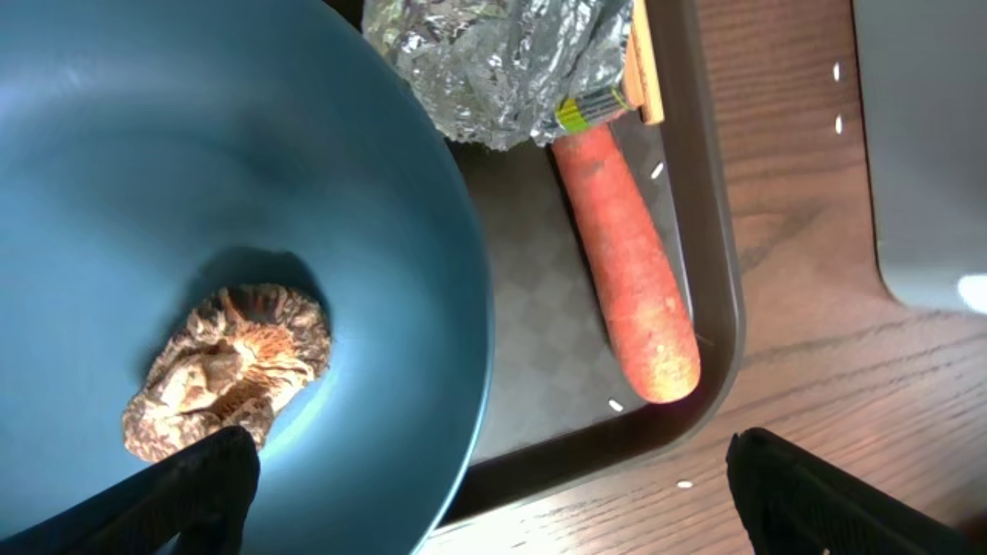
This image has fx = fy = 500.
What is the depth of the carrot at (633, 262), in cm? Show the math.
Physical span ≈ 2.5 cm
Opposite edges: (594, 277), (664, 252)
Apparent span = √((664 − 594)² + (277 − 252)²) = 74 px
Distance = focal length × physical span ÷ apparent span = 500 × 2.5 ÷ 74 = 16.9 cm
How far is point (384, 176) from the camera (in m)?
0.14
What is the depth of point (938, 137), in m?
0.20
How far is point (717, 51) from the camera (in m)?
0.20
